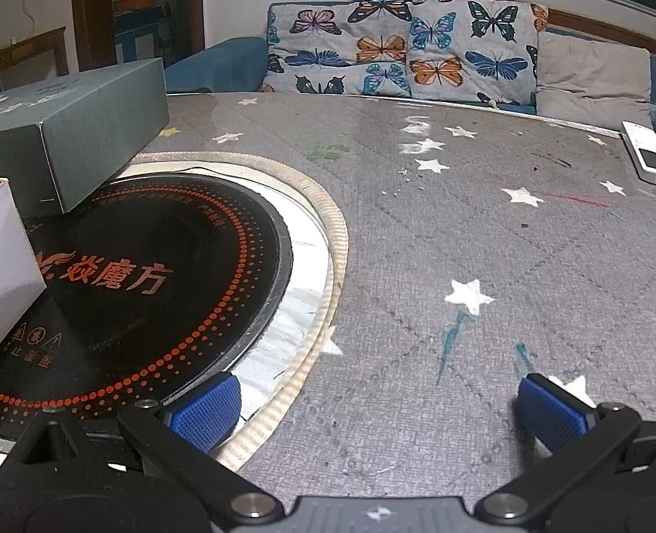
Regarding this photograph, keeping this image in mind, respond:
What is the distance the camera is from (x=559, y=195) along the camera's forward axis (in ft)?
0.911

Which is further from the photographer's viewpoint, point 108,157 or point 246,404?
point 108,157

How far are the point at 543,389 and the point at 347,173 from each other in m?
0.221

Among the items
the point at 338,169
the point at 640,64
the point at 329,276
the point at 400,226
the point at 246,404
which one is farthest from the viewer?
the point at 640,64

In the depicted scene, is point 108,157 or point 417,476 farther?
point 108,157

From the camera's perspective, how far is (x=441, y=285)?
201 mm

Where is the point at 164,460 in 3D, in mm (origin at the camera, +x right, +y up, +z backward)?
(-30, -34, -67)

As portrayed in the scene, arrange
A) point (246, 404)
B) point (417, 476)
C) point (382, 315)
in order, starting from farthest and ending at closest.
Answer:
point (382, 315) > point (246, 404) > point (417, 476)

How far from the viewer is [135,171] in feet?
1.078

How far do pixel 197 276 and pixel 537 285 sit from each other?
0.575 feet

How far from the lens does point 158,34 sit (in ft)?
10.062

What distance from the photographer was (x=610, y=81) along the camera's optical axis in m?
1.435

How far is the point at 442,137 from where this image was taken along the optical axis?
14.24 inches

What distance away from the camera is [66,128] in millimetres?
247

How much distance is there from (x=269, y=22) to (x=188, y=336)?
6.132ft

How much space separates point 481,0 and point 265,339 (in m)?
1.830

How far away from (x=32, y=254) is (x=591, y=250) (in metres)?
0.320

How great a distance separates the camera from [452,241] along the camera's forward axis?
231 millimetres

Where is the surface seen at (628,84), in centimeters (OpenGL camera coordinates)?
(128.9, 81.9, -141.7)

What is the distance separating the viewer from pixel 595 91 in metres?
1.456

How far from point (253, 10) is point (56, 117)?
1.956 meters

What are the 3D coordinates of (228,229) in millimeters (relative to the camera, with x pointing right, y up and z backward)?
(-59, 22, -252)

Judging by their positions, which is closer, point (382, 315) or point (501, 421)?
point (501, 421)
